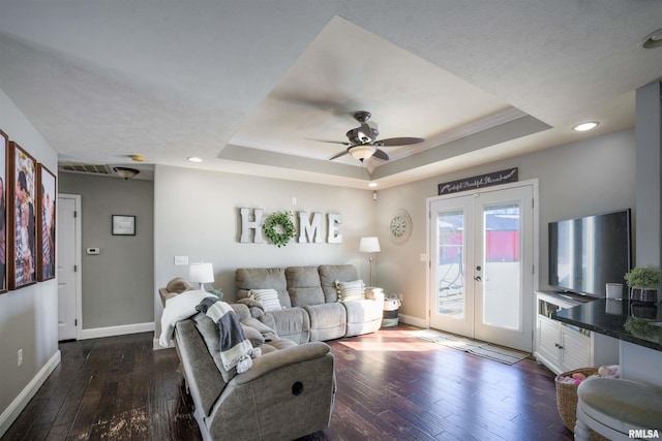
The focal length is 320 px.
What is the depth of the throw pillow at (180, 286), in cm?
318.9
